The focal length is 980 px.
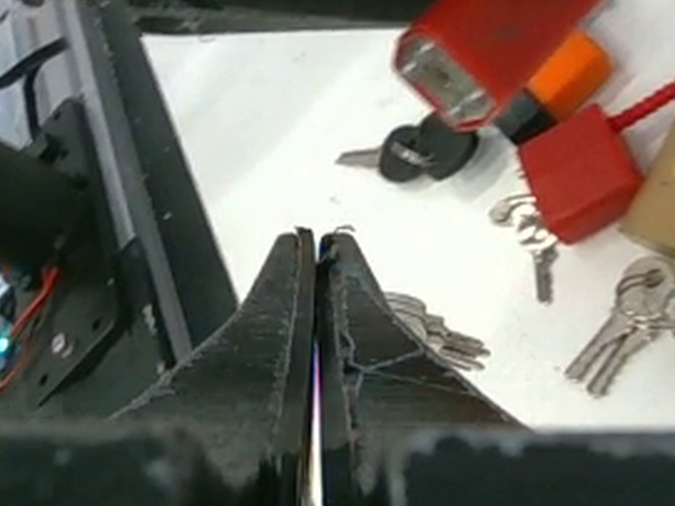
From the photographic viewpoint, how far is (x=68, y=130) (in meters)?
0.56

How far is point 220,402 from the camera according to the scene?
3.35 inches

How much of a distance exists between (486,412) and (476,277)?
0.798ft

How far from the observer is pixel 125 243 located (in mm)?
480

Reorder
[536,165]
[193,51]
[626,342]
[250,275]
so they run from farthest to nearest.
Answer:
[193,51]
[250,275]
[536,165]
[626,342]

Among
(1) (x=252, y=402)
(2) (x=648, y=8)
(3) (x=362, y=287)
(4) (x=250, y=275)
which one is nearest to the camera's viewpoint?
(1) (x=252, y=402)

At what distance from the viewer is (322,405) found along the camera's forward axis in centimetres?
9.0

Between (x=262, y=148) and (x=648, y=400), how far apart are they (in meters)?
0.23

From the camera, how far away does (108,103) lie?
0.56 m

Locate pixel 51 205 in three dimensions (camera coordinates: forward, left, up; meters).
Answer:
(0.493, 0.146, 0.024)

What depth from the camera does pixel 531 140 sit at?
0.996 feet

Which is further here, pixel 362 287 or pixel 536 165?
pixel 536 165

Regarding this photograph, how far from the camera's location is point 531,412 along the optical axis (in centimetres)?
29.2

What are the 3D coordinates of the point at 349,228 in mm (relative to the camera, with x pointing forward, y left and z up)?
(379, -5, 10)

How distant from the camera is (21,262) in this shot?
49.6 cm

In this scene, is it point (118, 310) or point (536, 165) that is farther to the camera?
point (118, 310)

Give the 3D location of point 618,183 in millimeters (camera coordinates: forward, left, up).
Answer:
(281, -81, 20)

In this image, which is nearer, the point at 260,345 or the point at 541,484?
the point at 541,484

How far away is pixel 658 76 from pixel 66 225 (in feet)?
1.02

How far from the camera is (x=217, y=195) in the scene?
0.45 metres

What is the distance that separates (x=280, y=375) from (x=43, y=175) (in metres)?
0.43

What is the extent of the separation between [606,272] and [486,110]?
16.1 cm
